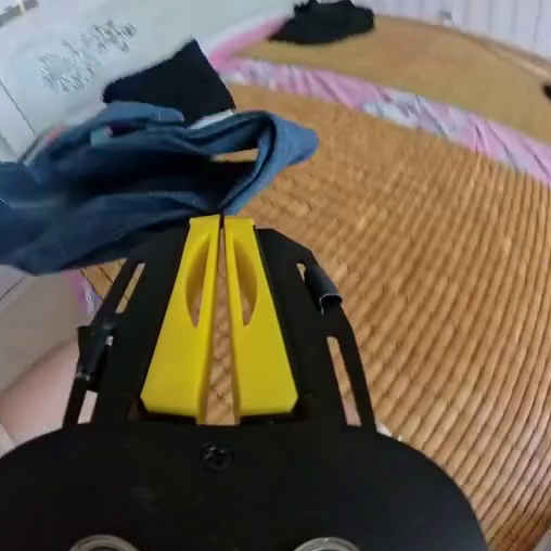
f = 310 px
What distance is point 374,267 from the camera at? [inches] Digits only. 18.5
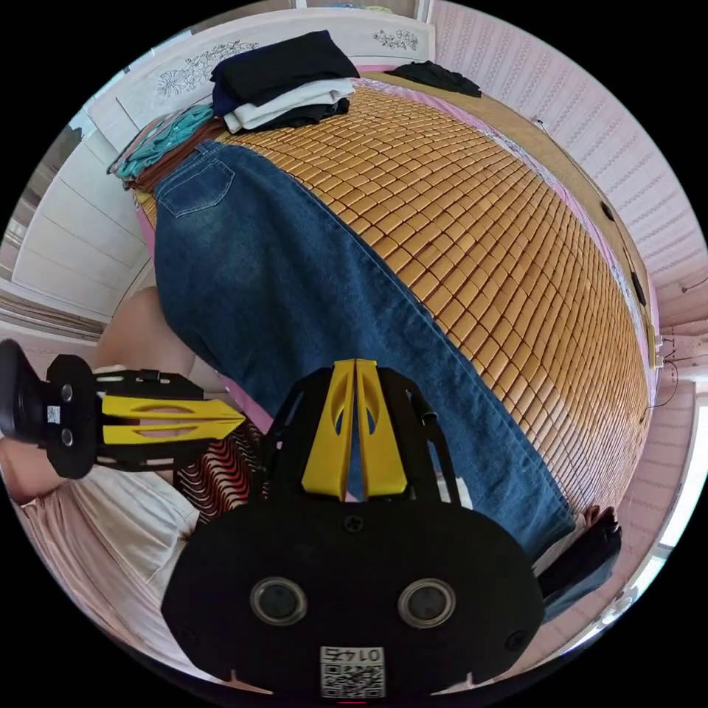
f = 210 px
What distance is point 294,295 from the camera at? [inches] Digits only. 7.9
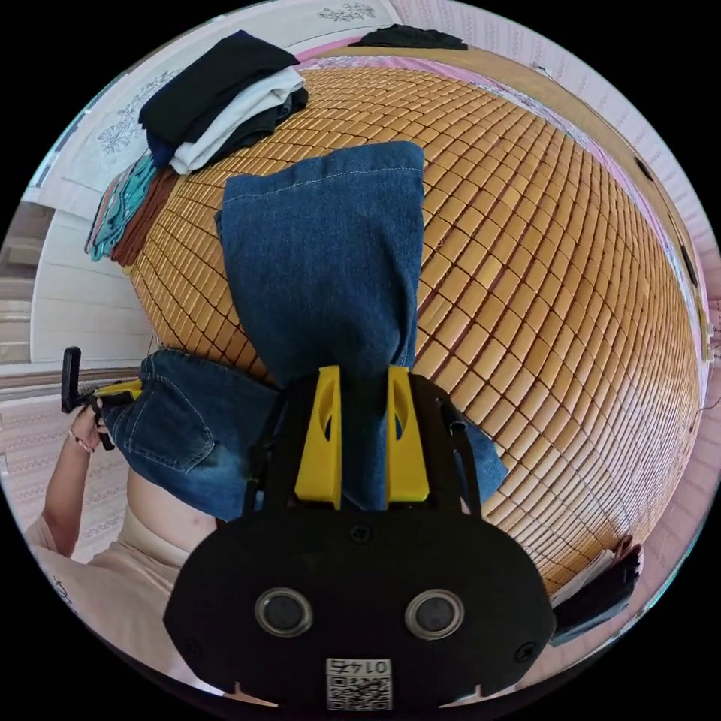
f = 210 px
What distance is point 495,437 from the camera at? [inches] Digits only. 6.3
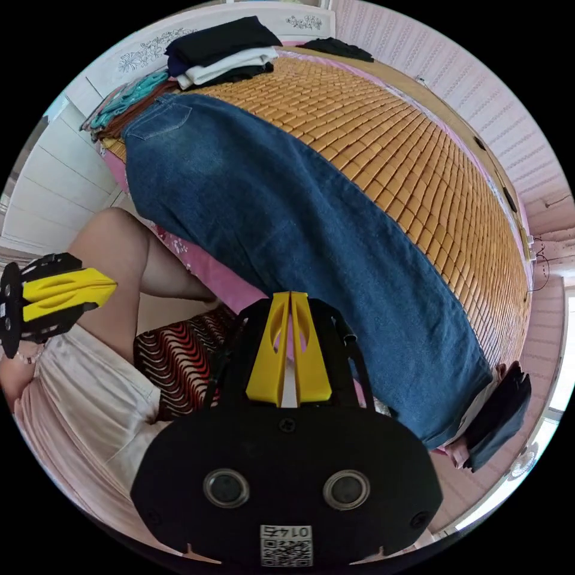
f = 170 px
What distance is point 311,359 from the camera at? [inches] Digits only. 2.8
